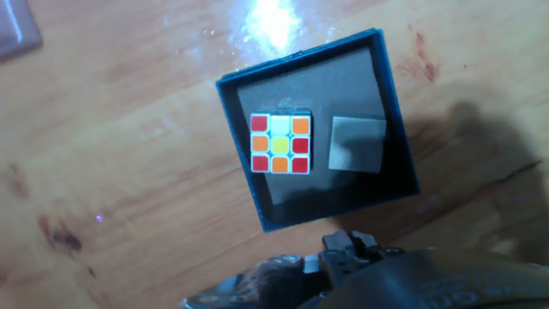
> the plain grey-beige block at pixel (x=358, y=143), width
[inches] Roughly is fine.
2
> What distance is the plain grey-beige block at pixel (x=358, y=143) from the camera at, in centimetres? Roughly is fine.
36
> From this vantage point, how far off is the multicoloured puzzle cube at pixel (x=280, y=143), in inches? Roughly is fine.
14
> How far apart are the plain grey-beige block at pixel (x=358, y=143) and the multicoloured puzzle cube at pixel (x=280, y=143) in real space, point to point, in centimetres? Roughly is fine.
7
